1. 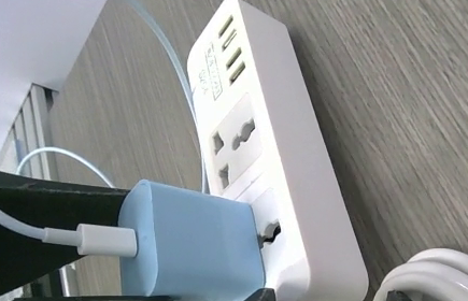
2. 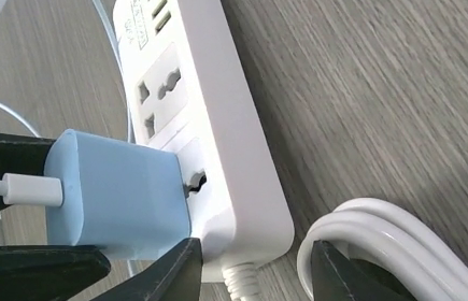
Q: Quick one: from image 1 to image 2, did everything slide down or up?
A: Up.
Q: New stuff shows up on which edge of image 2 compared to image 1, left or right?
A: Right.
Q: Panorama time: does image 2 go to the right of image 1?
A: Yes.
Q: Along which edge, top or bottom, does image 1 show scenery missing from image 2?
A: Top.
